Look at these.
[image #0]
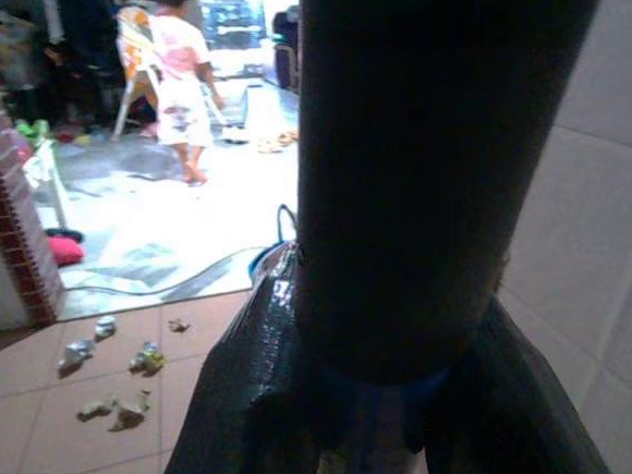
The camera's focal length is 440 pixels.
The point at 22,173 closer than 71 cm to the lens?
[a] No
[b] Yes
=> [a]
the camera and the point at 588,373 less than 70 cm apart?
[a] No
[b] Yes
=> [b]
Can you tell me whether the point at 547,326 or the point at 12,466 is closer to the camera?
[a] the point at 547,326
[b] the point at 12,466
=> [a]
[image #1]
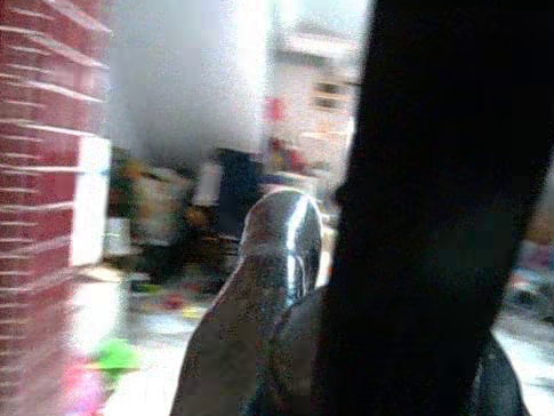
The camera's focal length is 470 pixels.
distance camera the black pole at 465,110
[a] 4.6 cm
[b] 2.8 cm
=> [a]
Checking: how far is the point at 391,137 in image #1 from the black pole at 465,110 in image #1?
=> 0.8 cm
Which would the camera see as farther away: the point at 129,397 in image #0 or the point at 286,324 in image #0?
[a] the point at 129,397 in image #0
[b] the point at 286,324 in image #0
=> [a]
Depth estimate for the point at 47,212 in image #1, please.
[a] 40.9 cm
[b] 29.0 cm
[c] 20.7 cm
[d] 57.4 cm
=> [d]
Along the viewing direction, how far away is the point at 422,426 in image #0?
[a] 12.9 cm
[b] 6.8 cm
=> [b]
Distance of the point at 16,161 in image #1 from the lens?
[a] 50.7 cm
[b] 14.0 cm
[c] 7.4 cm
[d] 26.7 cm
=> [a]
